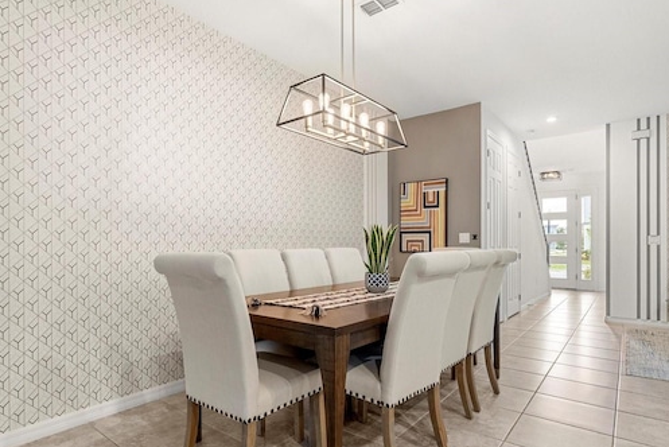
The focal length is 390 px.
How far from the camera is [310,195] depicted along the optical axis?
387 centimetres

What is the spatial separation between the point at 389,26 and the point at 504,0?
76 centimetres

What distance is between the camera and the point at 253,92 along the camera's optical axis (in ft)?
10.9

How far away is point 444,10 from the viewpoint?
9.20 ft

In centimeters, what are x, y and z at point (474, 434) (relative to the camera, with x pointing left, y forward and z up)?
(-74, 210, -113)

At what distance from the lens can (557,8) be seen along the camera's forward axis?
2.82m

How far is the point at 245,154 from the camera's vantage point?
319 centimetres

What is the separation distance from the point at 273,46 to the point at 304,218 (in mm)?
1534

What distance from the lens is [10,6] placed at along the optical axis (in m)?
1.93

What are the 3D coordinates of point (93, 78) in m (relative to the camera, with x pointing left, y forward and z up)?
(1.44, 2.26, 0.86)

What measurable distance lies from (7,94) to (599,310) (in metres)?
7.24

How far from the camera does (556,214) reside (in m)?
8.67

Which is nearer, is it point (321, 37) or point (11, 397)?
point (11, 397)

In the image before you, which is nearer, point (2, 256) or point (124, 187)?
point (2, 256)

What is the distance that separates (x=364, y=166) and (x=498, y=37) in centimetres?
195

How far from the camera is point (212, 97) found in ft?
9.70

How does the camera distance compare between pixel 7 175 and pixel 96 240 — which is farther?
pixel 96 240

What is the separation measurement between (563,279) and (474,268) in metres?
7.78

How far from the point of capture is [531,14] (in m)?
2.89

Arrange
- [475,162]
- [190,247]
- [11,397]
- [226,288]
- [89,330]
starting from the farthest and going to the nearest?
[475,162] → [190,247] → [89,330] → [11,397] → [226,288]

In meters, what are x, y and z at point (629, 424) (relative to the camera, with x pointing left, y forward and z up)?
(-1.64, 2.25, -1.13)

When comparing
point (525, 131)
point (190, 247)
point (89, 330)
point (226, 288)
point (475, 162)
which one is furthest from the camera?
point (525, 131)

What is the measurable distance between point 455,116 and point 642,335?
3.19 meters
